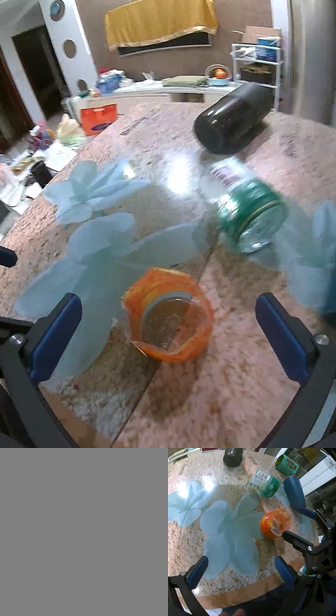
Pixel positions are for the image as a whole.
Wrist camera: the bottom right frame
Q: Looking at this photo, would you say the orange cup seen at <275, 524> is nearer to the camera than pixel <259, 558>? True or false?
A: True.
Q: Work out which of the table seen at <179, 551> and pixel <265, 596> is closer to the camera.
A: table seen at <179, 551>
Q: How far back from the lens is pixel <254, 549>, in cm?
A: 19
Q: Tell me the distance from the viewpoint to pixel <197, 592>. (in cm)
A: 12
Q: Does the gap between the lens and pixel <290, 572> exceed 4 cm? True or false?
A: True.
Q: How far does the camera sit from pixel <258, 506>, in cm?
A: 21
